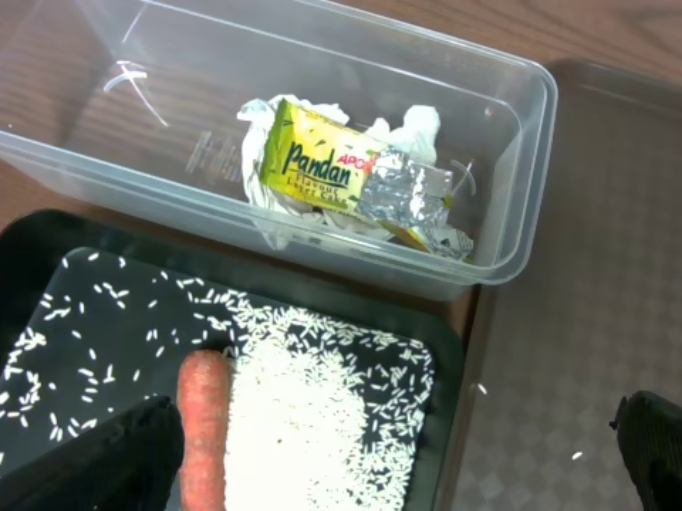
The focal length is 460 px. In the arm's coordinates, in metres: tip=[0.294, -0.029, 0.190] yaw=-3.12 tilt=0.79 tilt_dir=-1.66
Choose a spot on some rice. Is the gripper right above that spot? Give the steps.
Rice: at (316, 425)
Where the gripper would land: (358, 416)
Error right in the picture ≈ -0.025 m
Error up in the picture ≈ -0.004 m
Picture right, in the arm's axes = (cos(yaw), sin(yaw)) = (cos(-3.12), sin(-3.12)) = (-1.000, -0.022)
Picture up, in the arm's axes = (-sin(yaw), cos(yaw)) = (0.022, -1.000)
Move = error right × picture right + error up × picture up = -0.025 × (-1.000, -0.022) + (-0.004) × (0.022, -1.000) = (0.025, 0.005) m
New position = tip + move = (0.294, -0.029) + (0.025, 0.005) = (0.319, -0.024) m
Length of the move = √(0.025² + 0.005²) = 0.025 m
Lined up (within 0.02 m)? 0.025 ≥ 0.02, so no
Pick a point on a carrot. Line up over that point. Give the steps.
Carrot: at (202, 425)
Where the gripper would land: (358, 416)
Error right in the picture ≈ -0.085 m
Error up in the picture ≈ -0.005 m
Picture right, in the arm's axes = (cos(yaw), sin(yaw)) = (cos(-3.12), sin(-3.12)) = (-1.000, -0.022)
Picture up, in the arm's axes = (-sin(yaw), cos(yaw)) = (0.022, -1.000)
Move = error right × picture right + error up × picture up = -0.085 × (-1.000, -0.022) + (-0.005) × (0.022, -1.000) = (0.085, 0.007) m
New position = tip + move = (0.294, -0.029) + (0.085, 0.007) = (0.379, -0.022) m
Length of the move = √(0.085² + 0.007²) = 0.085 m
Lined up to begin with (within 0.02 m)? 0.085 ≥ 0.02, so no
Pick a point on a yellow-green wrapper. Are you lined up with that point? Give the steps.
Yellow-green wrapper: at (316, 162)
Where the gripper would land: (358, 416)
Error right in the picture ≈ -0.032 m
Error up in the picture ≈ 0.145 m
Picture right, in the arm's axes = (cos(yaw), sin(yaw)) = (cos(-3.12), sin(-3.12)) = (-1.000, -0.022)
Picture up, in the arm's axes = (-sin(yaw), cos(yaw)) = (0.022, -1.000)
Move = error right × picture right + error up × picture up = -0.032 × (-1.000, -0.022) + 0.145 × (0.022, -1.000) = (0.035, -0.144) m
New position = tip + move = (0.294, -0.029) + (0.035, -0.144) = (0.329, -0.173) m
Length of the move = √(0.035² + (-0.144)²) = 0.148 m
Lined up (within 0.02 m)? 0.148 ≥ 0.02, so no
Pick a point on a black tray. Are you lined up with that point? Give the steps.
Black tray: at (23, 284)
Where the gripper would land: (358, 416)
Error right in the picture ≈ -0.201 m
Error up in the picture ≈ 0.072 m
Picture right, in the arm's axes = (cos(yaw), sin(yaw)) = (cos(-3.12), sin(-3.12)) = (-1.000, -0.022)
Picture up, in the arm's axes = (-sin(yaw), cos(yaw)) = (0.022, -1.000)
Move = error right × picture right + error up × picture up = -0.201 × (-1.000, -0.022) + 0.072 × (0.022, -1.000) = (0.203, -0.068) m
New position = tip + move = (0.294, -0.029) + (0.203, -0.068) = (0.497, -0.097) m
Length of the move = √(0.203² + (-0.068)²) = 0.214 m
Lined up (within 0.02 m)? 0.214 ≥ 0.02, so no
